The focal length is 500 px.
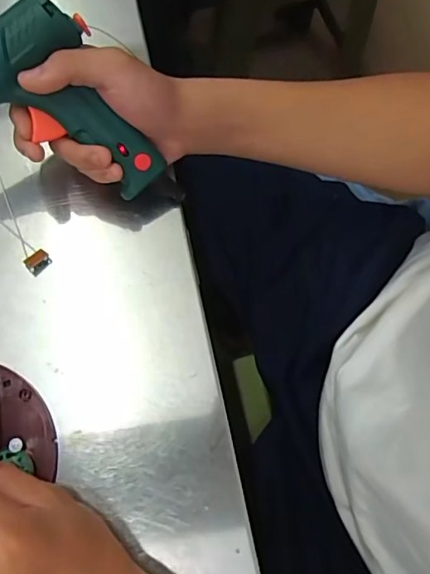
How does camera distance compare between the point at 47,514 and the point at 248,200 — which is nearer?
the point at 47,514

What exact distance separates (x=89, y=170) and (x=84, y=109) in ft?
0.134

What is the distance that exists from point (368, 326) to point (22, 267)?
0.931 ft

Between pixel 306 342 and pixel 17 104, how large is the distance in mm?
349

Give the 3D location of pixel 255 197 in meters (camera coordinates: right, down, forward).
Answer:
(0.040, -0.095, 0.517)

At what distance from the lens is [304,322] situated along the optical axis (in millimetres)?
523

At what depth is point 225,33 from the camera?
1360 millimetres

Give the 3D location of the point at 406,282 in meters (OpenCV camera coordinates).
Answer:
(0.163, -0.007, 0.456)

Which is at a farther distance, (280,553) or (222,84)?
(280,553)

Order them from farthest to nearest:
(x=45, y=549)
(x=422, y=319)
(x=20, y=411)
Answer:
(x=422, y=319) → (x=20, y=411) → (x=45, y=549)

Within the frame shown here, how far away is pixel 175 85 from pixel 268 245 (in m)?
0.232

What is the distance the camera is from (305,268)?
1.700 feet

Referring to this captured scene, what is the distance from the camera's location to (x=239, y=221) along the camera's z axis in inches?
20.84

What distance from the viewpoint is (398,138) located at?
14.36 inches

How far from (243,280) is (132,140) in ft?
0.798

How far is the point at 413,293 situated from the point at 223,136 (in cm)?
20.7

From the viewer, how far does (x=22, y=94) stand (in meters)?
0.303

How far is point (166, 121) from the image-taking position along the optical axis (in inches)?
13.32

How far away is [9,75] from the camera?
293mm

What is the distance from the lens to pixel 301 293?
0.524 m

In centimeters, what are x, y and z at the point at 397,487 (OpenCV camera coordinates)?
(10.0, 11.0, 30.8)

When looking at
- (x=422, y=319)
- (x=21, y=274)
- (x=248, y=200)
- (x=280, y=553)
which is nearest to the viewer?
(x=21, y=274)

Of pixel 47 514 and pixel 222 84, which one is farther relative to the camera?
pixel 222 84
